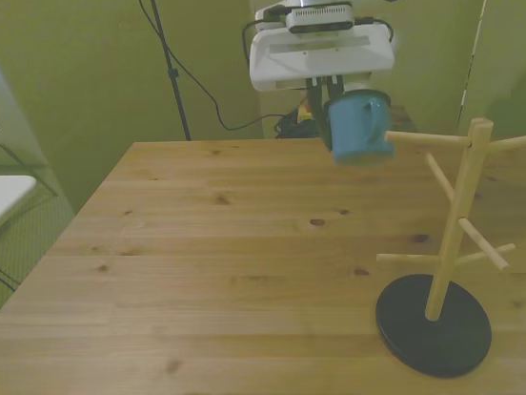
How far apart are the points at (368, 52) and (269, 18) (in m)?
0.142
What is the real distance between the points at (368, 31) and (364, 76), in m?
0.060
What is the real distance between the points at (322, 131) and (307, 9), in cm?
16.8
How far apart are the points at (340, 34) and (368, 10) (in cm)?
10.0
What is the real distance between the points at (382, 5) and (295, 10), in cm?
15.5
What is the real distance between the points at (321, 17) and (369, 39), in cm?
7.2
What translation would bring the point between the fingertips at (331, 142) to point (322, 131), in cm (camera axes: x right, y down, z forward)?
-1.2, -1.4, -0.7
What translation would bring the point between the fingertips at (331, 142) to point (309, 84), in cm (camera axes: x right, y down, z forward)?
-2.8, -7.8, 1.3
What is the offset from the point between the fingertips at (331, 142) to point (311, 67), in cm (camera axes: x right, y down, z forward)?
-2.6, -10.1, 1.3
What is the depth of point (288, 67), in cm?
50.0
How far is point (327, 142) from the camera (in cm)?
48.6
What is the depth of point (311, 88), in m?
0.499
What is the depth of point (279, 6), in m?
0.511
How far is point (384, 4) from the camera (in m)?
0.573
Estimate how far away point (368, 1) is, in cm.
56.6
